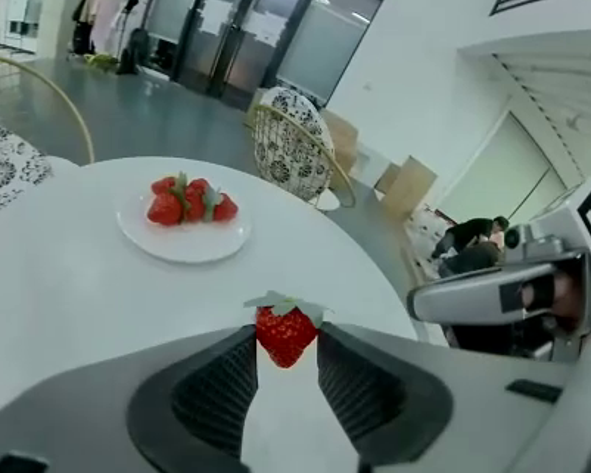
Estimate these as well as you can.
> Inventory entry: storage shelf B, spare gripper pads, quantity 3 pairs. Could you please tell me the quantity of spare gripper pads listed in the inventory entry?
3 pairs
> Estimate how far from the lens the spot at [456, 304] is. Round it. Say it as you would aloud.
Thirteen centimetres.
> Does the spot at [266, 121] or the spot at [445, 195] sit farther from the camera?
The spot at [445, 195].
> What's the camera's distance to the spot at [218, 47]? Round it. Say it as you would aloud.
Two hundred sixty-three centimetres.
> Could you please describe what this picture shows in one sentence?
A robot gripper is holding a strawberry above a round white table with a plate of more strawberries on it, in a room with patterned chairs, cardboard boxes and people in the background.
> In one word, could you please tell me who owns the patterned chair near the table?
Unknown
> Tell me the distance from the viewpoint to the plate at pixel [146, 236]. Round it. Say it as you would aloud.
Eighteen centimetres.
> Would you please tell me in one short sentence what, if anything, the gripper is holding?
The gripper is holding a red strawberry with green leaves.
